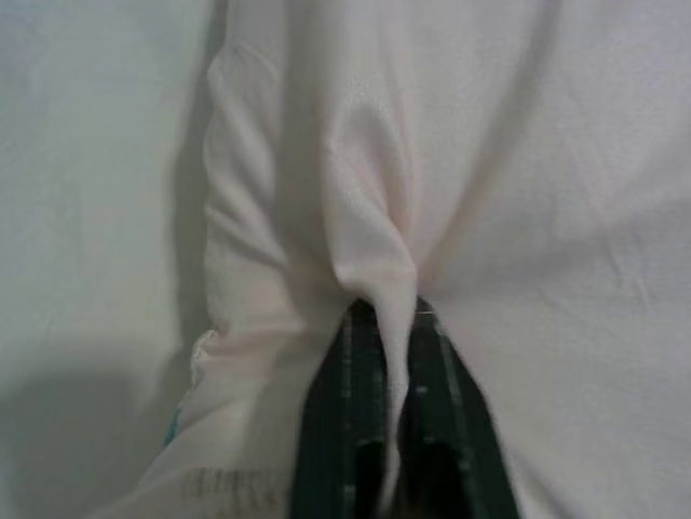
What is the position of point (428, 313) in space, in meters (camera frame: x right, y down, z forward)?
(0.015, 0.010, 0.084)

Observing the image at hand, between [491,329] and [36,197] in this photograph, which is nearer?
[491,329]

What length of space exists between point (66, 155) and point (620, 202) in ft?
0.73

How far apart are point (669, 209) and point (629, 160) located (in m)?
0.01

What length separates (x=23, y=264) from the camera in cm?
18.5

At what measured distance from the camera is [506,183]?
0.336 ft

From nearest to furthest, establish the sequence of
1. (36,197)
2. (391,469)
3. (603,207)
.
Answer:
(391,469), (603,207), (36,197)

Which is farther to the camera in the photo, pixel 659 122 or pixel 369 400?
pixel 659 122

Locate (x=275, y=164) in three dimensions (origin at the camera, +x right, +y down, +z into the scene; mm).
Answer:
(-19, -24, 113)

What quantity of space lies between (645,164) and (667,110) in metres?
0.01

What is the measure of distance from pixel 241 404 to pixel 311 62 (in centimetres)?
8.3

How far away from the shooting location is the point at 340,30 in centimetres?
10.3

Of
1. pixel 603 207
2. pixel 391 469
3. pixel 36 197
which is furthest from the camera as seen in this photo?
pixel 36 197

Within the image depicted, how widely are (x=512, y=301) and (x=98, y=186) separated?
186 millimetres

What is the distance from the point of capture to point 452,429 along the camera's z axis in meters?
0.07

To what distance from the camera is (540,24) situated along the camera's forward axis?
0.10 meters

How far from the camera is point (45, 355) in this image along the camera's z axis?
172 millimetres

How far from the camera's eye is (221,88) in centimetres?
12.2

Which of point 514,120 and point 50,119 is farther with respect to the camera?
point 50,119

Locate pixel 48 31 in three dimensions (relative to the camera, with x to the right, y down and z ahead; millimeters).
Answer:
(-160, -121, 233)

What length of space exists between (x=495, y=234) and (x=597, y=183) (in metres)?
0.03

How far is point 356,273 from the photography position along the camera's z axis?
9.0 cm

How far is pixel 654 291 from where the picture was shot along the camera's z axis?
3.97 inches
